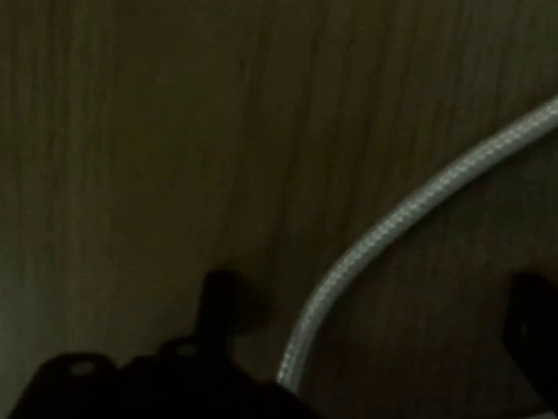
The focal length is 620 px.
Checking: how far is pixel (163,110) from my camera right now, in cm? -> 14.8 cm
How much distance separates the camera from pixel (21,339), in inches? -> 6.5 in
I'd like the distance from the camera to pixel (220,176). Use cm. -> 15.4 cm
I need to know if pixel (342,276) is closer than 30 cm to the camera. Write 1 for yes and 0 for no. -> 1
